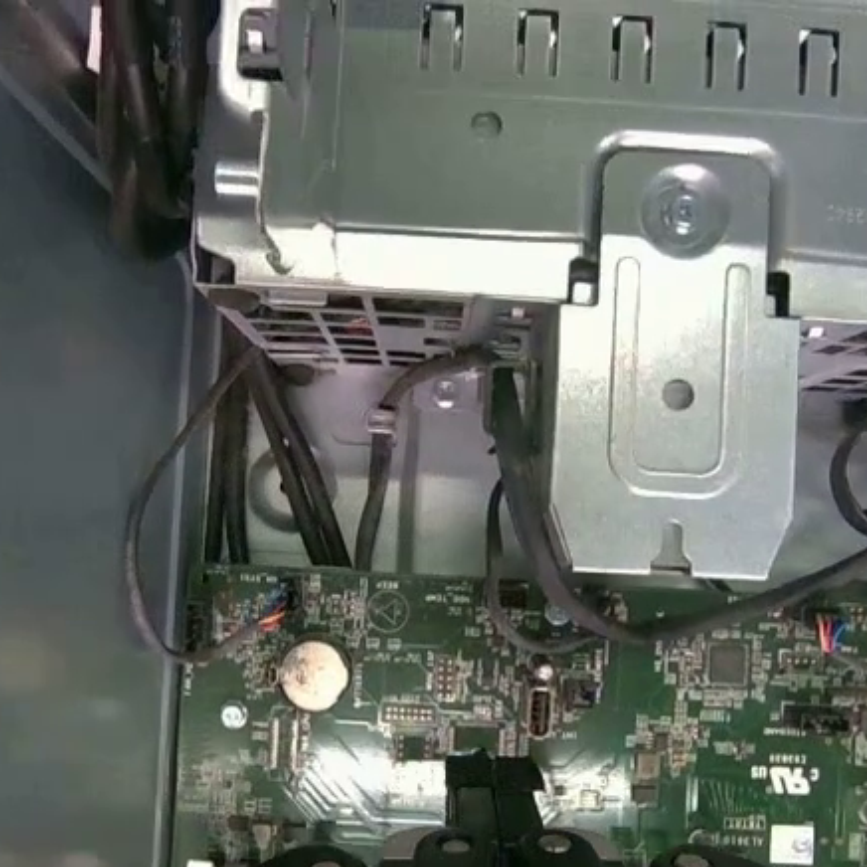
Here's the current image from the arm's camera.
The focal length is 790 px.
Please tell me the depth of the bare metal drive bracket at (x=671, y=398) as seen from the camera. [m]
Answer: Looks like 0.157m.
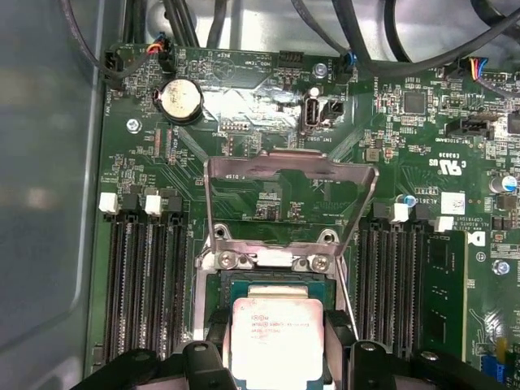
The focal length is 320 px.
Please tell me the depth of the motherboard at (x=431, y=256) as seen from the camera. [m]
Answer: Looks like 0.158m.
